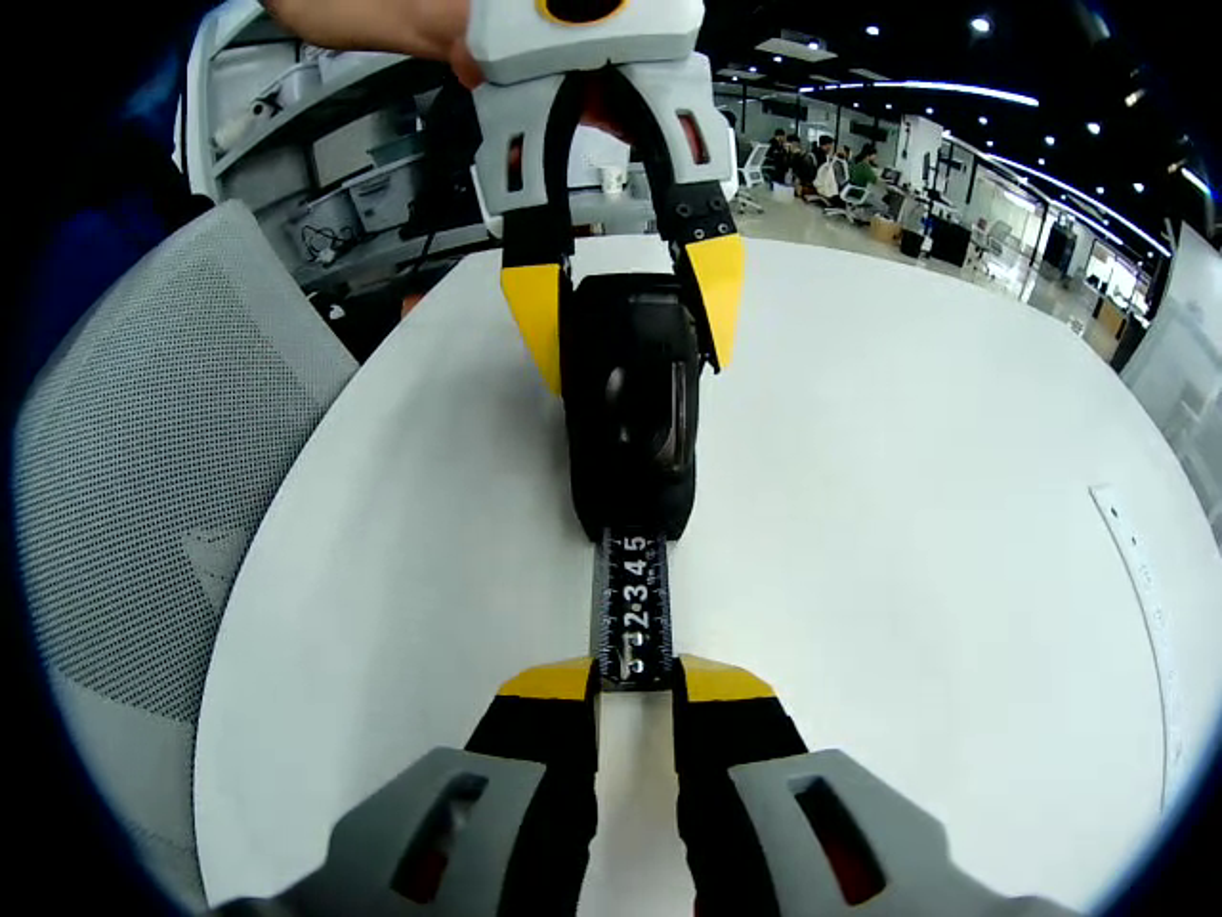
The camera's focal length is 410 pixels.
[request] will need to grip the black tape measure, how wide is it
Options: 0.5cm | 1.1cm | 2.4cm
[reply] 2.4cm
